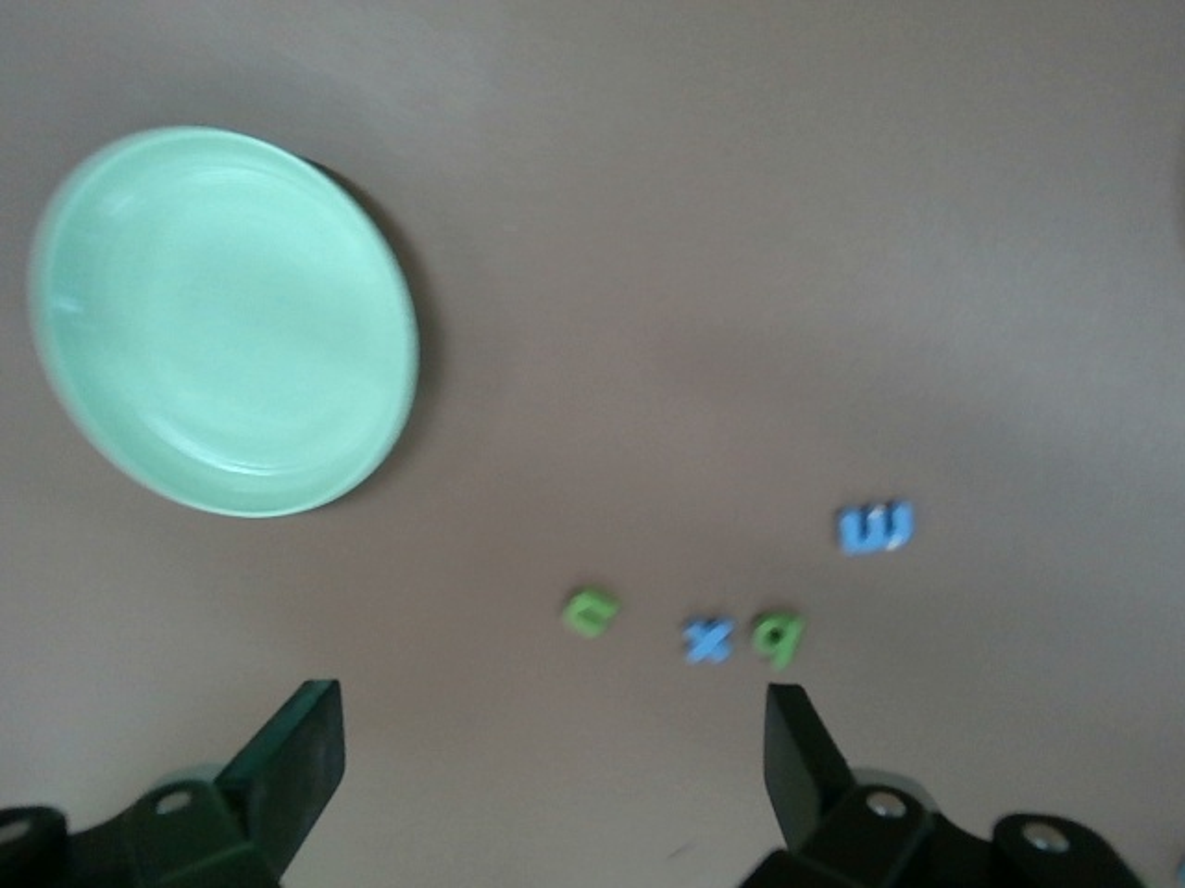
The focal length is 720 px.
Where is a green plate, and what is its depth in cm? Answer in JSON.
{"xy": [224, 322], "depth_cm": 38.6}
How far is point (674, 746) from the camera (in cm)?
45.6
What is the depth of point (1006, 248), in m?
0.356
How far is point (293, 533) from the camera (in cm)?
42.6
